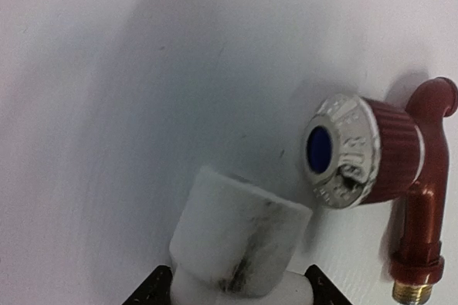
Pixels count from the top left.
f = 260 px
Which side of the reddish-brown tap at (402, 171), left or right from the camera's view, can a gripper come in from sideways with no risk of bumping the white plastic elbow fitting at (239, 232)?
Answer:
right
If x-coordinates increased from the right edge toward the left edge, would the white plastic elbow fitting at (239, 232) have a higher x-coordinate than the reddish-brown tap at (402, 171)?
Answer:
yes
